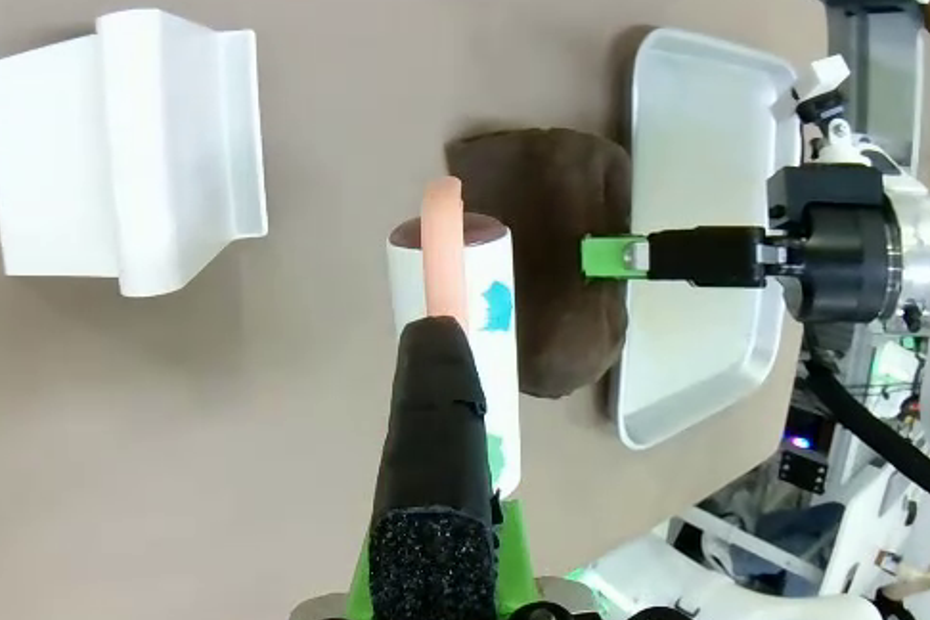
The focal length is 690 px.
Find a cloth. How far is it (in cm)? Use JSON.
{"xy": [553, 184], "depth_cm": 37.1}
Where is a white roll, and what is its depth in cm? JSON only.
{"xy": [490, 247], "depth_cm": 21.0}
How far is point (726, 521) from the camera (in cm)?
250.2
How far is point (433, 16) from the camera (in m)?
0.39
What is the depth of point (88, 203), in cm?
25.9
